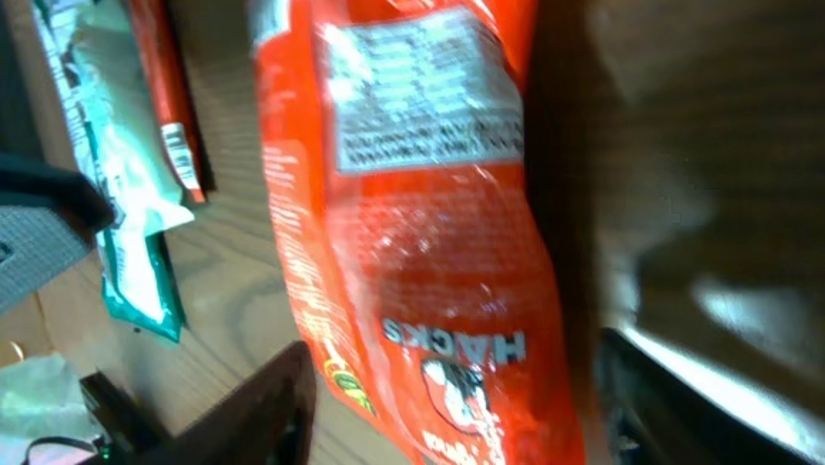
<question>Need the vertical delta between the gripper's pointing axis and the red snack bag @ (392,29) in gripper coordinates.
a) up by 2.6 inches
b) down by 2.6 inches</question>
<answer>a</answer>
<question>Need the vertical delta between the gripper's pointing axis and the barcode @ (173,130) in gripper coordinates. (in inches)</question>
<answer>Up by 0.5 inches.</answer>
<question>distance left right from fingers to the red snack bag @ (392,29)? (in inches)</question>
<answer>Left by 0.4 inches.</answer>
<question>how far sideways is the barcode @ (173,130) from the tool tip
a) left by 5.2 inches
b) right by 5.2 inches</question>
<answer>a</answer>
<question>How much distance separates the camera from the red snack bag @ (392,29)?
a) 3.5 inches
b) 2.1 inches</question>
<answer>a</answer>
